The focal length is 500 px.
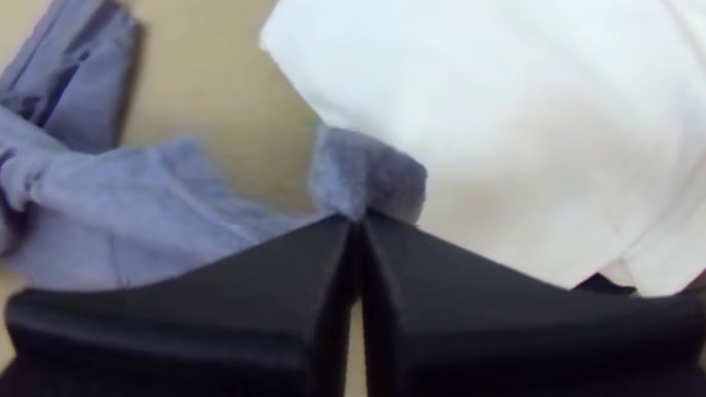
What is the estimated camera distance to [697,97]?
178 millimetres

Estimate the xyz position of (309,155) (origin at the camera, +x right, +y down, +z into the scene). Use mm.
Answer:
(-30, -30, 352)

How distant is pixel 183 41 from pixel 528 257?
31.3cm

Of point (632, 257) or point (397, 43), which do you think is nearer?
point (632, 257)

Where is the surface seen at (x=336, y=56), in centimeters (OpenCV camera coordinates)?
(-1.0, -8.0, 27.6)

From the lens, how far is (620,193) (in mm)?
198

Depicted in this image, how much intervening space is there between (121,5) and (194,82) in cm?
11.9

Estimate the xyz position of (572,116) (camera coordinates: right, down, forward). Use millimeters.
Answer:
(96, -33, 204)

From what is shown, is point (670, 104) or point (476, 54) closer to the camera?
point (670, 104)

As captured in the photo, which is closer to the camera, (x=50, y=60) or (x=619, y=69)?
(x=619, y=69)

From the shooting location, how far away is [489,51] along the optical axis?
0.222m

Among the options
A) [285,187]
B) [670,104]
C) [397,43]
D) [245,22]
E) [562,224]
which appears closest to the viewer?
[670,104]

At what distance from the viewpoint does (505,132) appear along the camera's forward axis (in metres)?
0.217

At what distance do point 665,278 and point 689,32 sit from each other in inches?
4.64

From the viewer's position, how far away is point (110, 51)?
36.9cm

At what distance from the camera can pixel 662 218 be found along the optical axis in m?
0.194

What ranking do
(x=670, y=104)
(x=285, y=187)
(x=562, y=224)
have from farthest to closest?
1. (x=285, y=187)
2. (x=562, y=224)
3. (x=670, y=104)

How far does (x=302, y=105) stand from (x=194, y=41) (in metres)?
0.111

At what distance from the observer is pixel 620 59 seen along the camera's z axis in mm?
196

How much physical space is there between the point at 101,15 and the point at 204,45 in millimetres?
110

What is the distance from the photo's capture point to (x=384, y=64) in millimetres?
255

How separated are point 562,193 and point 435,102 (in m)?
0.075

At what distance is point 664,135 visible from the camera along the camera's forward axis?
185mm
